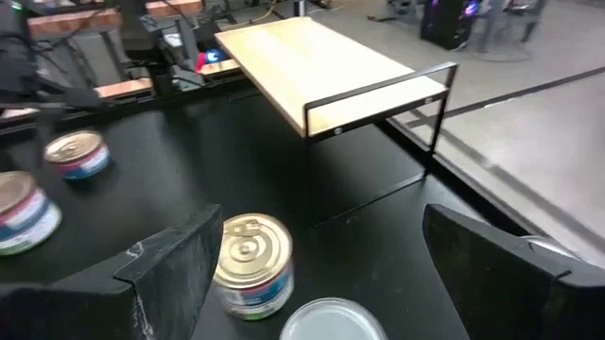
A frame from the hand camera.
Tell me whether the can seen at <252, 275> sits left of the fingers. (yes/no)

Yes.

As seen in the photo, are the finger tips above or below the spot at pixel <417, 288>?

Above.

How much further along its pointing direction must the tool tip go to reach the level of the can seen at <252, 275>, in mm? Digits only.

132

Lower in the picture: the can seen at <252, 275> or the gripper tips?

The can seen at <252, 275>.

